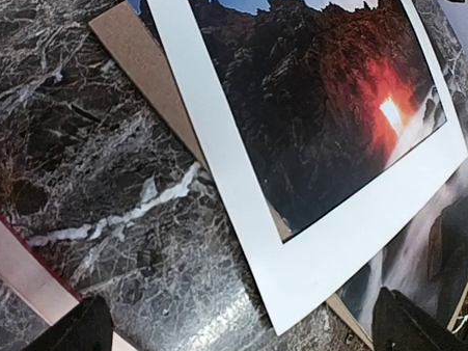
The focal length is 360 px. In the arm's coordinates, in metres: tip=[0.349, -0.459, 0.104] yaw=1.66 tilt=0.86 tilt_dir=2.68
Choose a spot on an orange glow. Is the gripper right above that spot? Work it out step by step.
Orange glow: pixel (390, 110)
Spot straight below the gripper: (153, 279)
Error right in the picture ≈ 0.194 m
Error up in the picture ≈ 0.116 m
Picture right, in the arm's axes = (cos(yaw), sin(yaw)) = (cos(1.66), sin(1.66)) = (-0.089, 0.996)
Picture up, in the arm's axes = (-sin(yaw), cos(yaw)) = (-0.996, -0.089)
Move = error right × picture right + error up × picture up = 0.194 × (-0.089, 0.996) + 0.116 × (-0.996, -0.089) = (-0.133, 0.183) m
New position = tip + move = (0.349, -0.459) + (-0.133, 0.183) = (0.216, -0.276) m
Length of the move = √((-0.133)² + 0.183²) = 0.226 m
Lined up (within 0.02 m)? 0.226 ≥ 0.02, so no
